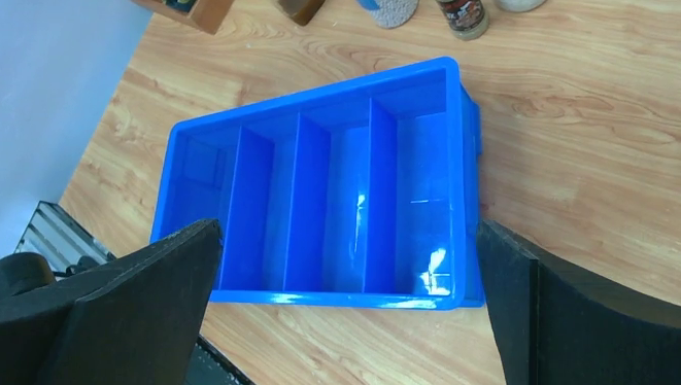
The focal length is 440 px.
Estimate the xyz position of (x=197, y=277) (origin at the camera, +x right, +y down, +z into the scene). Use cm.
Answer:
(-4.1, 2.5, 13.2)

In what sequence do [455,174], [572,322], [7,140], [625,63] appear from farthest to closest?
[7,140]
[625,63]
[455,174]
[572,322]

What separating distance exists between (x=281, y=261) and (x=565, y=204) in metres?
0.29

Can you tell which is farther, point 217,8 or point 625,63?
point 217,8

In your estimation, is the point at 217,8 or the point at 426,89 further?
the point at 217,8

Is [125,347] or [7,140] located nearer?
[125,347]

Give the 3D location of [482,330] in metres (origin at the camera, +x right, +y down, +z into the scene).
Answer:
(0.119, 0.115, 0.369)

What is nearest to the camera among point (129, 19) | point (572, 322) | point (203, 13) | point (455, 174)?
point (572, 322)

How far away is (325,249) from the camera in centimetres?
46.8

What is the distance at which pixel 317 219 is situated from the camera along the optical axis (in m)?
0.47

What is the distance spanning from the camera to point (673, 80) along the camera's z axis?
1.091 feet

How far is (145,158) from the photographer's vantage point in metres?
0.69

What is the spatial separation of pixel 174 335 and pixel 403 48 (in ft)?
1.41

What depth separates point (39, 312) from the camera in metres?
0.07

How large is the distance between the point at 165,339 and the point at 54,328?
4.1 centimetres

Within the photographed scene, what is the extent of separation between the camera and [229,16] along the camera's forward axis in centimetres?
66.9

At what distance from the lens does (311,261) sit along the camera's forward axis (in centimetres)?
45.1

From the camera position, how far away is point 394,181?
0.44 metres

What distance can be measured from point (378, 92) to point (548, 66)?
0.16 metres

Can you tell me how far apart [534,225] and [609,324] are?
322 mm

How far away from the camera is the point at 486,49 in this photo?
1.400 feet

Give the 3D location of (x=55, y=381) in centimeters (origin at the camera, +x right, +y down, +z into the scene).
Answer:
(-4.6, 3.0, 7.5)

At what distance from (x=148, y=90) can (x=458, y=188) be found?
59.9cm
